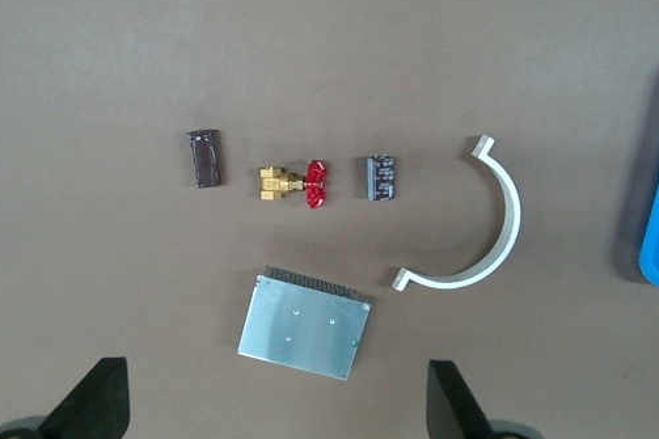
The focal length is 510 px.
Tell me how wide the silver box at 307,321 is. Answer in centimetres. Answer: 13.0
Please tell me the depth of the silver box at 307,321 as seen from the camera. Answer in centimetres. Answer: 56.9
